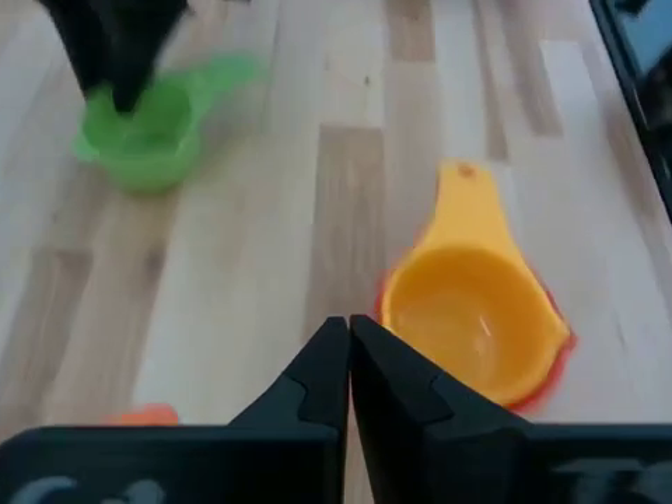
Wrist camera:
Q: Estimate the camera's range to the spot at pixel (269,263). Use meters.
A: 0.274 meters
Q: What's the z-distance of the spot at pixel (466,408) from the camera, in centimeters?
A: 6.3 centimeters
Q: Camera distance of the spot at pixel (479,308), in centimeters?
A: 22.7 centimeters
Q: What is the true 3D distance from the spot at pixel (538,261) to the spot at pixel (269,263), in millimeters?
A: 166 millimeters
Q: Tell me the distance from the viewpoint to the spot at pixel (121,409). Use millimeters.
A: 227 millimeters
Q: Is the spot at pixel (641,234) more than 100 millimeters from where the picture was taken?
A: Yes
